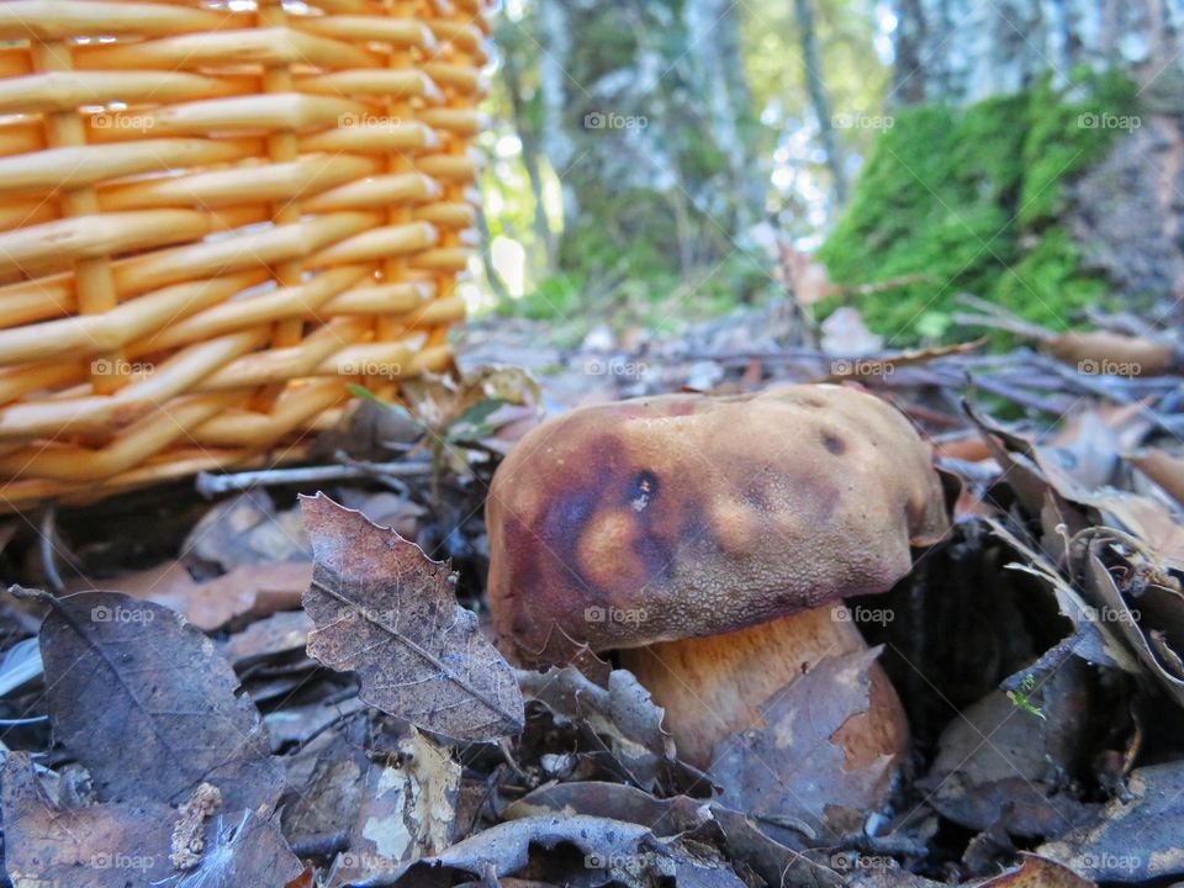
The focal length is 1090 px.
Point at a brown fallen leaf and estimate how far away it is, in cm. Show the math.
Position in the image: (152, 706)
Edges: (24, 592), (270, 807)
Size in pixels = √((270 - 24)² + (807 - 592)²) = 327 px
Real size ≈ 6.2 cm
Distance from the camera = focal length × real size / size in pixels = 1090 × 6.2 / 327 = 20.7 cm
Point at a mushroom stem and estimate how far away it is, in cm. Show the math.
Position in the image: (754, 677)
Edges: (620, 662), (899, 699)
Size in pixels = √((899 - 620)² + (699 - 662)²) = 281 px
Real size ≈ 5.8 cm
Distance from the camera = focal length × real size / size in pixels = 1090 × 5.8 / 281 = 22.5 cm
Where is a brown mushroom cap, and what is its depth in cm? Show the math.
Position in the image: (701, 514)
Edges: (490, 555), (934, 474)
Size in pixels = √((934 - 490)² + (555 - 474)²) = 451 px
Real size ≈ 8.6 cm
Distance from the camera = focal length × real size / size in pixels = 1090 × 8.6 / 451 = 20.8 cm
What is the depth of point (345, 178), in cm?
27.5
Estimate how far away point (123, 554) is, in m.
0.294
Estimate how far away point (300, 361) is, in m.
0.271
